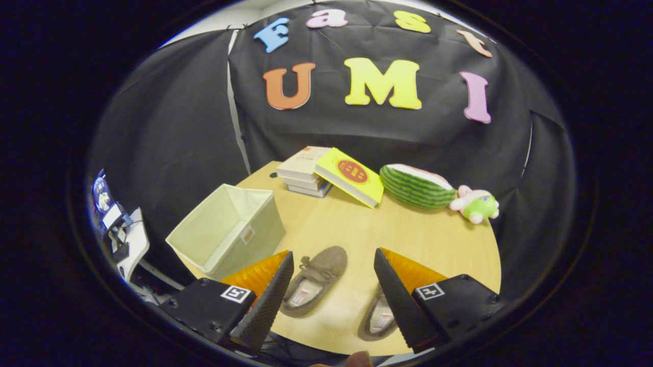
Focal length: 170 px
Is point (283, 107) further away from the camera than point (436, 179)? yep
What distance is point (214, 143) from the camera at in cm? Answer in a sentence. It's about 85.4 cm away.
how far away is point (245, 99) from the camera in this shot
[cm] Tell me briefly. 81.6 cm or so.
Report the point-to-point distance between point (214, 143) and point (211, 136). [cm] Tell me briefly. Around 6.2 cm, point to point.
